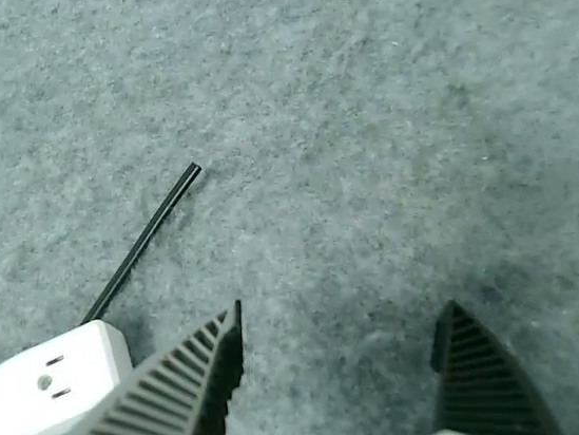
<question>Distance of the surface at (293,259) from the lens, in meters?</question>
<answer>I'd estimate 0.185 m.</answer>
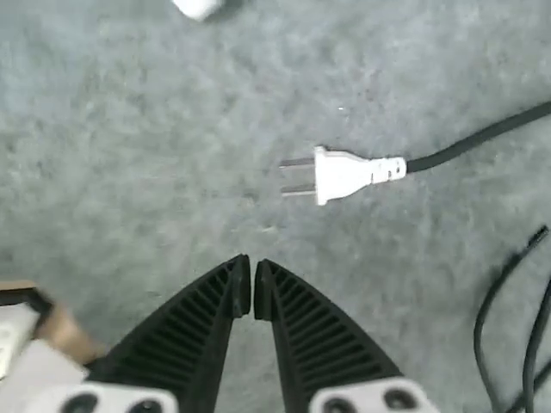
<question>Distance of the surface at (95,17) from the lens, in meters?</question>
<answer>I'd estimate 0.150 m.</answer>
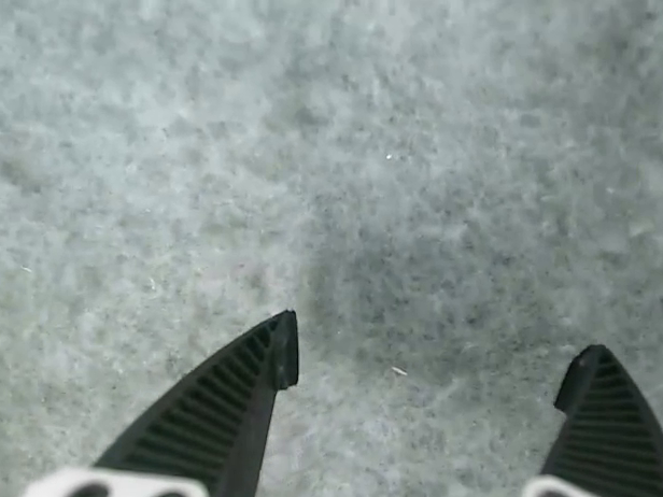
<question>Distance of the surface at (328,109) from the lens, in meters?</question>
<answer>I'd estimate 0.135 m.</answer>
